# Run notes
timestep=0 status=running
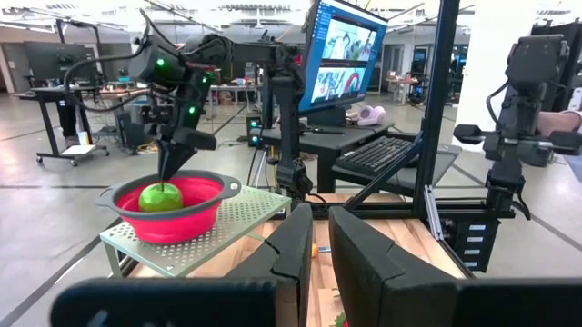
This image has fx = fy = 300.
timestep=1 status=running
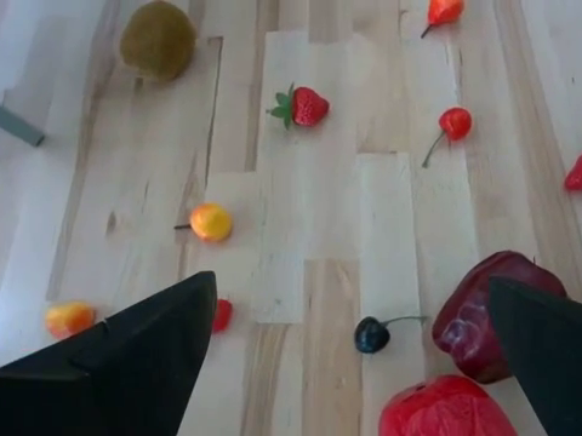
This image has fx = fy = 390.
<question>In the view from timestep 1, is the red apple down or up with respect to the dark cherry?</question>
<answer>down</answer>
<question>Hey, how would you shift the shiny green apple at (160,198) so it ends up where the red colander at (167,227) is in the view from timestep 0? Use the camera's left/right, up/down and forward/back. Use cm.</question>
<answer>right: 2.2 cm; down: 3.7 cm; back: 3.0 cm</answer>
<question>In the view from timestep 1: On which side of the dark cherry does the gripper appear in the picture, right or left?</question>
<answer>left</answer>
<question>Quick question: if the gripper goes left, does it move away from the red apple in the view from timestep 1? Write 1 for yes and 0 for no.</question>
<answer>1</answer>
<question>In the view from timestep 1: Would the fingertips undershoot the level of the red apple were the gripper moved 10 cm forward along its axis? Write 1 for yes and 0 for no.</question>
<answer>0</answer>
